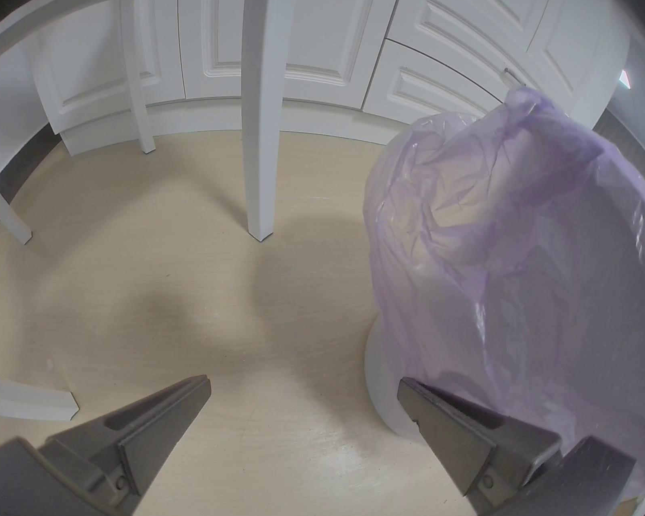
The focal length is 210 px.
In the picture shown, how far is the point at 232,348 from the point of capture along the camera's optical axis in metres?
0.191

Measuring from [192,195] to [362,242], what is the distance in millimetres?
285

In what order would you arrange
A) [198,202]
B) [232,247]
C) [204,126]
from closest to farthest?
[232,247], [198,202], [204,126]

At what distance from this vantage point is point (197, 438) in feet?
0.433

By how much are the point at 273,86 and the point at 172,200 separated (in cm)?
25.7

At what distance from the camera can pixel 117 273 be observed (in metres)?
0.196

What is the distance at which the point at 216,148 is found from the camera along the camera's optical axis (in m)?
0.389

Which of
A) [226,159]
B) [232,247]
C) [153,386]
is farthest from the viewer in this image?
[226,159]

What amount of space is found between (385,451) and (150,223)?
42.7 centimetres

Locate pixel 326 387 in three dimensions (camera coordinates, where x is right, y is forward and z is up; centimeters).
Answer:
(0.6, 19.2, -13.4)

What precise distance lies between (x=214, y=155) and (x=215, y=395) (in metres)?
0.424

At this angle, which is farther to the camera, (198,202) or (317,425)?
(198,202)

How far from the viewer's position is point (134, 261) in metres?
0.212

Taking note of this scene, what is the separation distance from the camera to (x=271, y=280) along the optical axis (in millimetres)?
247

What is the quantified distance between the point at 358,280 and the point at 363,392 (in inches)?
5.48

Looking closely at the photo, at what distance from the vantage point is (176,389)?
6.3cm

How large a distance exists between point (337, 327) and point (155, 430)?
0.679 ft

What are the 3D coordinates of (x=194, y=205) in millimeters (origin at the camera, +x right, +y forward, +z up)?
(-196, 287, 85)

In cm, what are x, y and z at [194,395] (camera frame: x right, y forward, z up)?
(-5.6, 6.9, -6.0)

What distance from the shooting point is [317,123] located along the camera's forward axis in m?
0.482

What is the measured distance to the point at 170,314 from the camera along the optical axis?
0.628 ft

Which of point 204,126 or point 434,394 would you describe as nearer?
point 434,394
